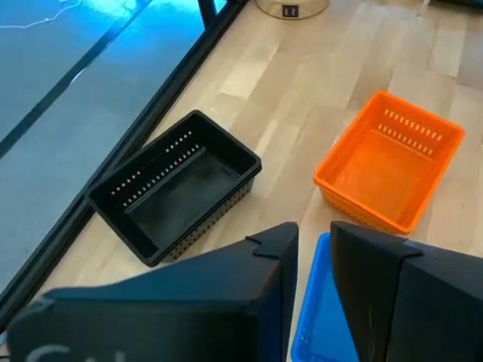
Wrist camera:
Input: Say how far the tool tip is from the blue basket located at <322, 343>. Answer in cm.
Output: 24.5
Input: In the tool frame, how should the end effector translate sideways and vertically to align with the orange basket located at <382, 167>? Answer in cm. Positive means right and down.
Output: (11.6, 6.7)
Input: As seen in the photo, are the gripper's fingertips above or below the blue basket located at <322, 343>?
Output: above
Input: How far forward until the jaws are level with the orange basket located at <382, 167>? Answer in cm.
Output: 30.5
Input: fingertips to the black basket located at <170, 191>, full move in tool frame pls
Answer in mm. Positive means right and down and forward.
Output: (-150, 90, 276)
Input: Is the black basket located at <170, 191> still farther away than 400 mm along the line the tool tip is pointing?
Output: no
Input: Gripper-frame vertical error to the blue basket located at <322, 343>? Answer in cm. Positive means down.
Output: 19.6
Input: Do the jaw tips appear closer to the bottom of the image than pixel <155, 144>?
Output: yes
